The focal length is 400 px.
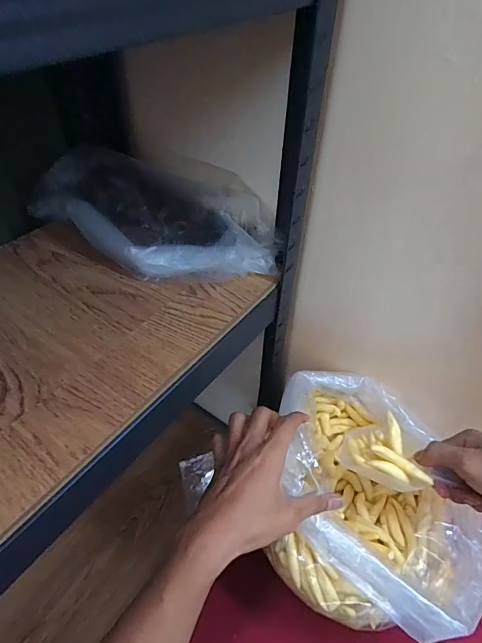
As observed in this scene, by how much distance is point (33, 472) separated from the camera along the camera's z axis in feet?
0.946

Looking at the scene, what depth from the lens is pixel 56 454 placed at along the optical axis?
0.977 feet

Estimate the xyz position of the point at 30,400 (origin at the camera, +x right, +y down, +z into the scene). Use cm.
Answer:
(-17.9, 6.7, 33.6)

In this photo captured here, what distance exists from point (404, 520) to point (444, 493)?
2.96 inches

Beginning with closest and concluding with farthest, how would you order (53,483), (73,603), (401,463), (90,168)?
(53,483), (401,463), (90,168), (73,603)

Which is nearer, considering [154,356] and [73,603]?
[154,356]

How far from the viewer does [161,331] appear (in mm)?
395

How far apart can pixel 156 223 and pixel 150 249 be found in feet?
0.250

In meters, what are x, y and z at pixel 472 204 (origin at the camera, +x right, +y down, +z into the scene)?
(0.197, -0.100, 0.336)

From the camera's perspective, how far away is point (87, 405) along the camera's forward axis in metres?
0.333

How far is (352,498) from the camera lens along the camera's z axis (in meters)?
0.472

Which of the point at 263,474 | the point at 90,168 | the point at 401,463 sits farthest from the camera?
the point at 90,168

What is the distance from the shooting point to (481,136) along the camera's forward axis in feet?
1.002

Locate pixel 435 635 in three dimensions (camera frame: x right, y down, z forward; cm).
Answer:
(16.8, 27.0, 34.1)

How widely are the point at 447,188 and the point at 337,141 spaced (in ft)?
0.351

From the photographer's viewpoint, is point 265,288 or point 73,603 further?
point 73,603

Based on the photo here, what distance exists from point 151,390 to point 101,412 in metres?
0.043

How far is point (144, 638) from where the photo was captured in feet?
0.958

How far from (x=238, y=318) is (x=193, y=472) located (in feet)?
0.556

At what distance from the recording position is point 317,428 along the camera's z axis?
535 mm

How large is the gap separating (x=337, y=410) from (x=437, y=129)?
365mm

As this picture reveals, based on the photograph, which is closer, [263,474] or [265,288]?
[263,474]

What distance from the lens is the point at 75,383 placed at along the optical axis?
0.349 meters
